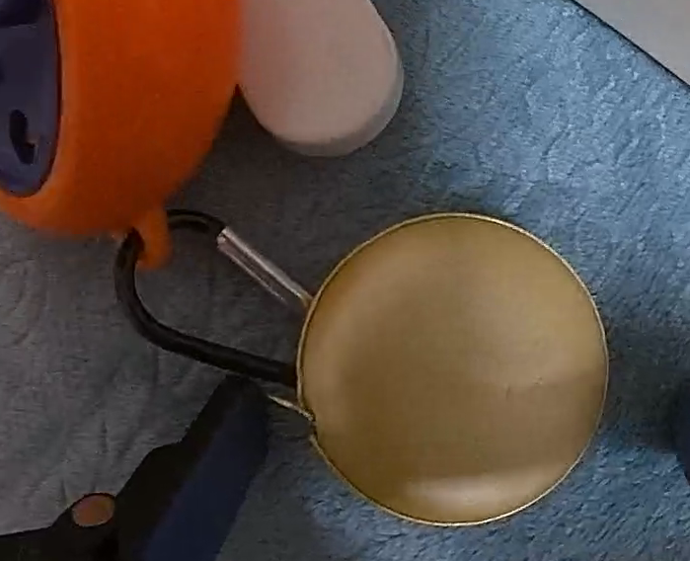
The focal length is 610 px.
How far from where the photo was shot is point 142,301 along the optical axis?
0.141 meters

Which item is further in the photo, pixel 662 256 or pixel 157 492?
pixel 662 256

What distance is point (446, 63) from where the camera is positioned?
0.129m

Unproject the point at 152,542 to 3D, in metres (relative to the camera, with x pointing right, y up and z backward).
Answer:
(-0.028, -0.036, -0.075)

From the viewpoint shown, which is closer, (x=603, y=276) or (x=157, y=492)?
(x=157, y=492)

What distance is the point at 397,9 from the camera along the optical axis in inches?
5.18

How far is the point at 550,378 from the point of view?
104mm

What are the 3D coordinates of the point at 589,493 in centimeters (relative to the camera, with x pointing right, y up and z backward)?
(5.2, -4.9, -12.1)

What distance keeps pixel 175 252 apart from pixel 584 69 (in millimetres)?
104

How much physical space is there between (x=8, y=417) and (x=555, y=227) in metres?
0.152

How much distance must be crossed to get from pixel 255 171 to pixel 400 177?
0.033 metres

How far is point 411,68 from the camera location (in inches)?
5.14

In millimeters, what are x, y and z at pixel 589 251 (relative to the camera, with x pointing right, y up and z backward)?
(52, 6, -123)

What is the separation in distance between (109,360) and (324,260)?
0.061 metres

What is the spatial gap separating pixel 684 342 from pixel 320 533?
0.093 metres

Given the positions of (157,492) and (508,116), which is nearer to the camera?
(157,492)

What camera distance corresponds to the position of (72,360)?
14.5 cm

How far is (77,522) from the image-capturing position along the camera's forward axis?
7.9 cm

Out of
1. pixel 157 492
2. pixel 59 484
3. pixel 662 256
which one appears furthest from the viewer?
pixel 59 484

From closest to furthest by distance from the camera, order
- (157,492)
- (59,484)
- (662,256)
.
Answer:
1. (157,492)
2. (662,256)
3. (59,484)

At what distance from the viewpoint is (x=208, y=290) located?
0.138 metres

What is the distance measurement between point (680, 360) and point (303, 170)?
0.094 metres

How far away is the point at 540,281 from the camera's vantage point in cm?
10.4
